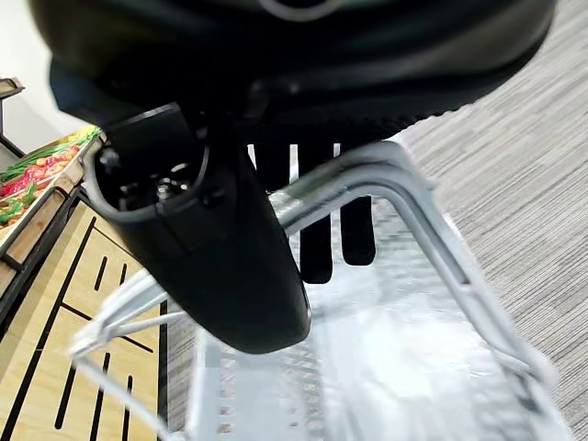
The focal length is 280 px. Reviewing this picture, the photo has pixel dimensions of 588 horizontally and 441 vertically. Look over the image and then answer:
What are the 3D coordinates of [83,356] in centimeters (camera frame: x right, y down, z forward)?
(-14.0, 8.6, 18.3)

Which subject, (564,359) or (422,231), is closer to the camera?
(422,231)

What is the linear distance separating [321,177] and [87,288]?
3.649 ft

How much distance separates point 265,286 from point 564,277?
0.855m

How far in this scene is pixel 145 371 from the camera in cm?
91.5

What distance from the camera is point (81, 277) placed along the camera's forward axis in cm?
92.4

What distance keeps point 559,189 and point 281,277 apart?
1040 mm

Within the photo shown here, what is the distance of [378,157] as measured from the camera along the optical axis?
3.20 inches

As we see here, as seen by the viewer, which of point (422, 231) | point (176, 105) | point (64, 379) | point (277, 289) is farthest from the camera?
point (64, 379)

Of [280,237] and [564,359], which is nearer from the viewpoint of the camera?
[280,237]

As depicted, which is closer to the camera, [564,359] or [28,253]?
[564,359]

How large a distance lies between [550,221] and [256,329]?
0.951m

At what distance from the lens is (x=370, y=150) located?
0.082 m

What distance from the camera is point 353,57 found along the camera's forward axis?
0.049 meters

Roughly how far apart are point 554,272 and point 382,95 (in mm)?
854

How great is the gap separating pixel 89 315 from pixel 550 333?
121.5 centimetres

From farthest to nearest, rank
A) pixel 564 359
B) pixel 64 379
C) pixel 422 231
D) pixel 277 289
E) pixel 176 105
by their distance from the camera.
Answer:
pixel 64 379 → pixel 564 359 → pixel 422 231 → pixel 277 289 → pixel 176 105

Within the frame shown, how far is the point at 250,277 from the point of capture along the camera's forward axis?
0.064 meters

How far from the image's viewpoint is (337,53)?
4.9 cm

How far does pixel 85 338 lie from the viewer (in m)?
0.174

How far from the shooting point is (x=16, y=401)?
558 millimetres

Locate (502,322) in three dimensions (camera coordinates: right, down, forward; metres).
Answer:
(0.079, 0.036, 0.104)

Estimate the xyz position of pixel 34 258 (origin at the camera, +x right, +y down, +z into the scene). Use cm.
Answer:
(-74.7, 9.0, 79.4)
